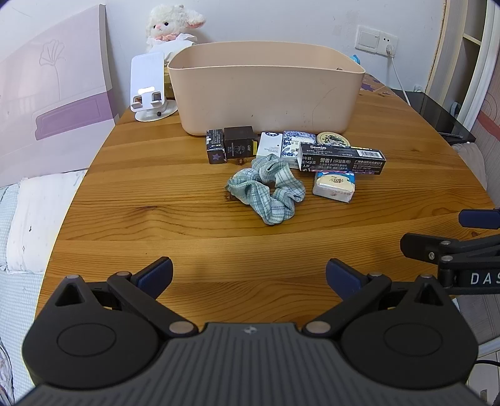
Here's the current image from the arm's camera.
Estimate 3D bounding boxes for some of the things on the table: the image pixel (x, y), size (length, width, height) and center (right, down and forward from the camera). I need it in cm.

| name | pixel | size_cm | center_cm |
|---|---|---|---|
| small wrapped soap bar | [339, 186] | [4.9, 3.2, 2.2] | [10.0, -2.1, 26.9] |

